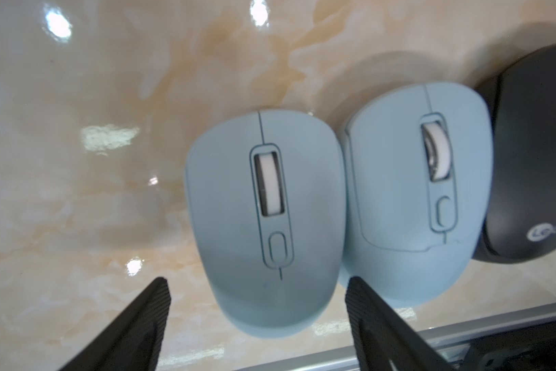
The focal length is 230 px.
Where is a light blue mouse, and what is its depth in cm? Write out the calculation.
Location: (265, 181)
Edge pixels: (256, 112), (283, 336)
Apparent size = √((283 − 256)² + (336 − 112)²) = 226 px
Real size ≈ 8.2 cm
Depth = focal length × real size / apparent size = 230 × 8.2 / 226 = 8.3 cm
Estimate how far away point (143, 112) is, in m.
0.086
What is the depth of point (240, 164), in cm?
7.6
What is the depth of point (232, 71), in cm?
8.5
